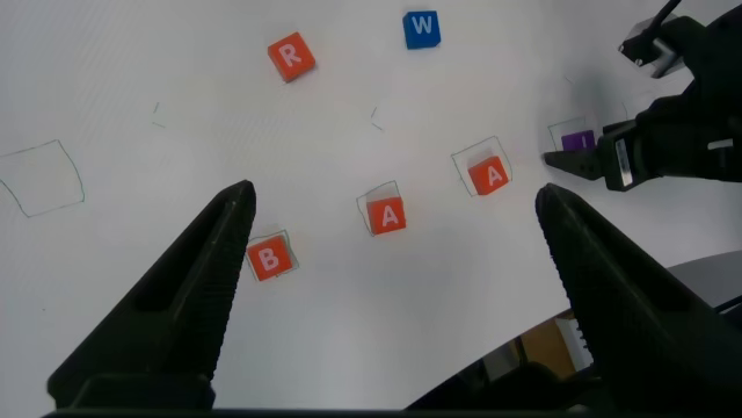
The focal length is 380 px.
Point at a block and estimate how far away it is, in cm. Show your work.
Location: (290, 53)
Edge pixels: (281, 40), (302, 74)
Span in the image = √((302 - 281)² + (74 - 40)²) = 40 px
True span ≈ 3.2 cm
Depth = focal length · true span / span in the image = 380 · 3.2 / 40 = 30.4 cm
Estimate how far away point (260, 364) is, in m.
0.326
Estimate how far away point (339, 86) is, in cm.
34.2
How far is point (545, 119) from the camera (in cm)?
40.5
